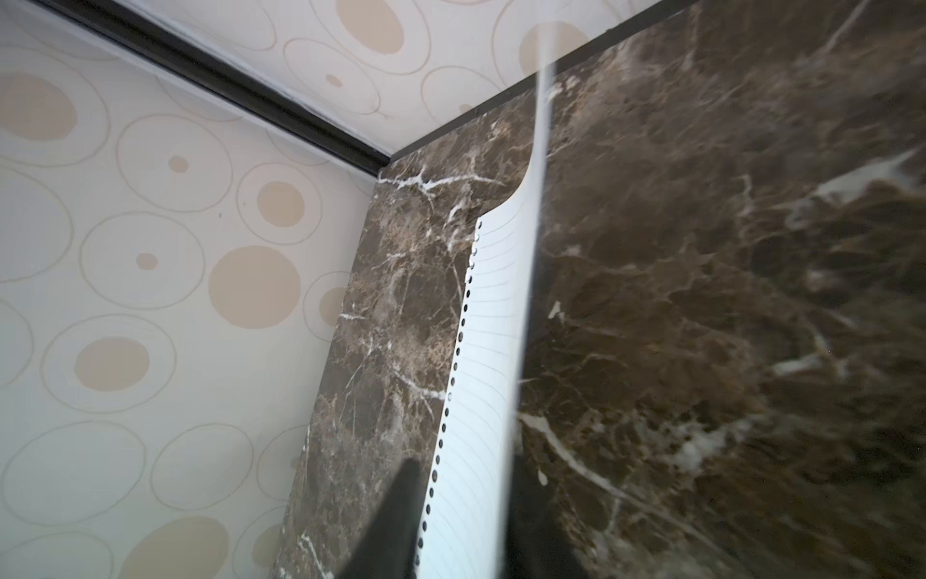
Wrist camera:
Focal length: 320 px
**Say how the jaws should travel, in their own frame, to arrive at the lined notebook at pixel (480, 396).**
right: 1.1 centimetres, down: 5.6 centimetres, forward: 8.6 centimetres

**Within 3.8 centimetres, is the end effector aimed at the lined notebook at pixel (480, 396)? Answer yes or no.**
no

